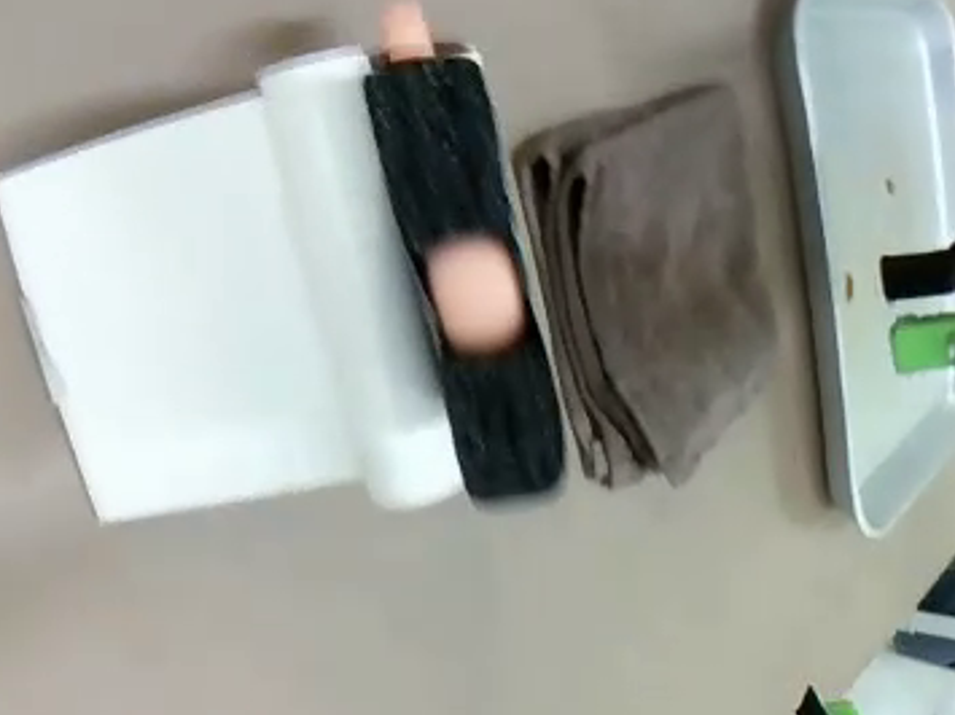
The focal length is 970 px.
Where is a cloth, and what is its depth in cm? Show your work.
Position in the image: (636, 202)
Opposite edges: (620, 111), (694, 466)
Size in pixels = sqrt((694 - 620)**2 + (466 - 111)**2) = 363 px
True size ~ 16.9 cm
Distance = focal length * true size / size in pixels = 970 * 16.9 / 363 = 45.2 cm
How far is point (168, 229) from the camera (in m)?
0.229
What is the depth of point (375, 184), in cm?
21.1
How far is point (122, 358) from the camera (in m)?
0.244
